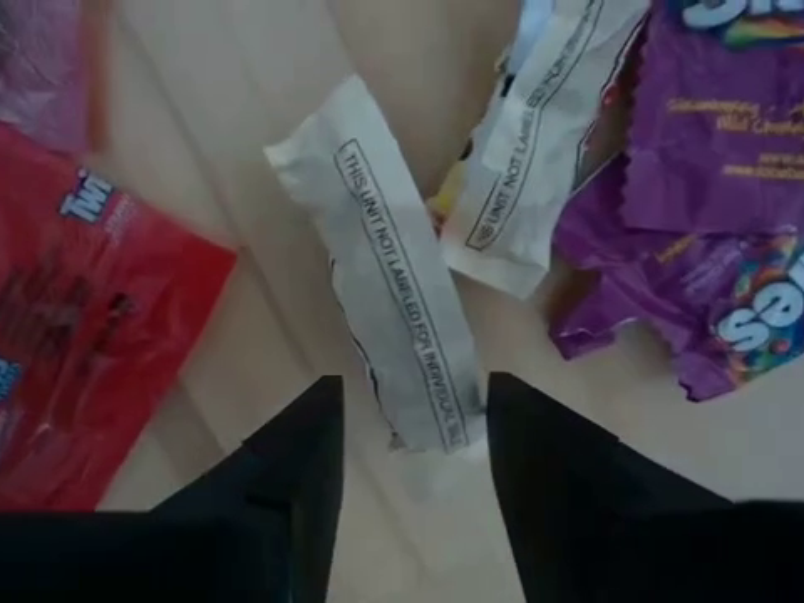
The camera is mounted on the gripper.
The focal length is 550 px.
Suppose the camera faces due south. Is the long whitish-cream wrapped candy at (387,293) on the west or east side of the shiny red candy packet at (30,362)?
West
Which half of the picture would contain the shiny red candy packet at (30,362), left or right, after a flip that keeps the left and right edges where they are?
Left
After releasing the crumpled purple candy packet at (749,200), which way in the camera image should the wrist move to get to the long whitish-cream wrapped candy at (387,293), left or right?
Left
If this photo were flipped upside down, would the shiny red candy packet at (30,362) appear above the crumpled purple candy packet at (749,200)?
Yes
